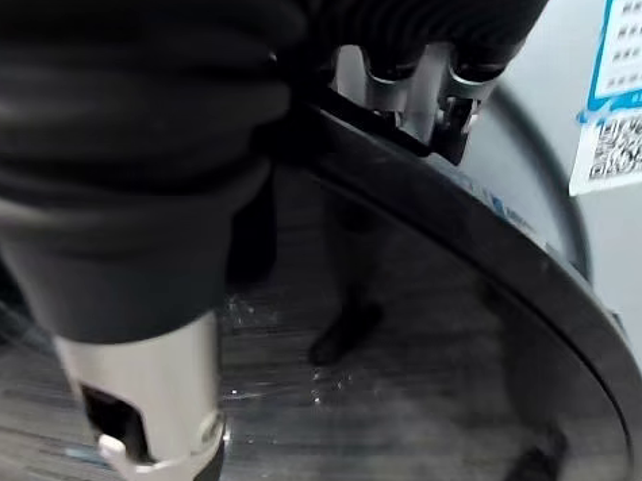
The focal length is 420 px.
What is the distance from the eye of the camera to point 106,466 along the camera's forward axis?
215 mm

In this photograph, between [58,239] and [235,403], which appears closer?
[58,239]

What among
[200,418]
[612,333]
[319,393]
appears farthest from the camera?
[319,393]

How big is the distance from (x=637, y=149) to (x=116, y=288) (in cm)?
17.8

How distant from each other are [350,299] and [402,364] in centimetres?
3.5

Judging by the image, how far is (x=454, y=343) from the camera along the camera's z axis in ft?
0.398

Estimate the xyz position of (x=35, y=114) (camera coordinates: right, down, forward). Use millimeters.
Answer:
(-30, -13, 49)

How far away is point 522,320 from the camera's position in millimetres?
108

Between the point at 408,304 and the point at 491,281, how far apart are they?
0.072ft

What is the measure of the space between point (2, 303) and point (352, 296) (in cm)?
11.2

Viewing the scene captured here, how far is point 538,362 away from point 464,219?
0.190 ft

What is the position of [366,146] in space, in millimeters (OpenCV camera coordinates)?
(9, -18, 83)

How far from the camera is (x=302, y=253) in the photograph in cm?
9.8

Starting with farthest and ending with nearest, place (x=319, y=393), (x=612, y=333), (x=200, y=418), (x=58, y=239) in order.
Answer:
(x=319, y=393) > (x=612, y=333) > (x=200, y=418) > (x=58, y=239)

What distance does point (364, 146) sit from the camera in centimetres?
8.3

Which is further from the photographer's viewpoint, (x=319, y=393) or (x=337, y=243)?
(x=319, y=393)

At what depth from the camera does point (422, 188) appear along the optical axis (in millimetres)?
88

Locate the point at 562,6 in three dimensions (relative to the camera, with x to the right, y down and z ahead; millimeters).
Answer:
(75, -72, 136)

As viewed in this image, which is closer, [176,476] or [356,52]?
[176,476]

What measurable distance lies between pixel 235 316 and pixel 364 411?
68mm

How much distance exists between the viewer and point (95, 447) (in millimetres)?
202

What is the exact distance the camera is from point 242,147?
0.209 feet

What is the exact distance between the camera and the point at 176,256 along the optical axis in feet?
0.202
